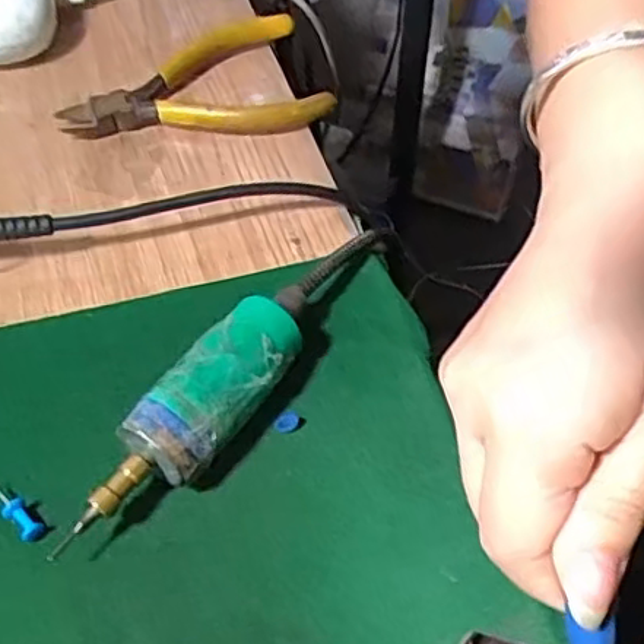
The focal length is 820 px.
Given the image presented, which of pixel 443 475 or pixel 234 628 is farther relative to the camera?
pixel 443 475

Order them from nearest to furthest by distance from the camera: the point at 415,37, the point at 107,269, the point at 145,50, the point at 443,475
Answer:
the point at 443,475
the point at 107,269
the point at 145,50
the point at 415,37

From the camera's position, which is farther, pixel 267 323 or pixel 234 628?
pixel 267 323

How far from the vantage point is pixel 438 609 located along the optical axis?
0.757 feet

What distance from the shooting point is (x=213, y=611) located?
9.13 inches

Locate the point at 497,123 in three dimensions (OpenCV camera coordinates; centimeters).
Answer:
(30.0, -33.8, 142.3)

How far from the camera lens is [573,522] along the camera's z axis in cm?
18.8

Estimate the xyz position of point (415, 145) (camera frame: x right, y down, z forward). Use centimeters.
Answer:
(16.9, -31.8, 150.0)

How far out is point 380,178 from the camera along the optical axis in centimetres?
157.1

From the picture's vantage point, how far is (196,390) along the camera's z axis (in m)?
0.250

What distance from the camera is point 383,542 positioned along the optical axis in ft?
0.803

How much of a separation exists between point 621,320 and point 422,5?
1160mm

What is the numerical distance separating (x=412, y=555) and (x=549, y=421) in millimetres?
80

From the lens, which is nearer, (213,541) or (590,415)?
(590,415)

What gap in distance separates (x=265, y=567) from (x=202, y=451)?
39 millimetres

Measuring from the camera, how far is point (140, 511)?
0.253 metres

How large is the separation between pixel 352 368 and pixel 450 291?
1.103m

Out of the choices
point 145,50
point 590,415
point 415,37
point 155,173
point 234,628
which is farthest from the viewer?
point 415,37

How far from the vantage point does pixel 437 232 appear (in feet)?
4.706

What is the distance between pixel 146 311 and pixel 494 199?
1222mm

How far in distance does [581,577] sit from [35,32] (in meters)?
0.353

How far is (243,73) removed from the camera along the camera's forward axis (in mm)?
415

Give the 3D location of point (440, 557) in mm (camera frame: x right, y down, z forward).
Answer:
(36, 71, 241)
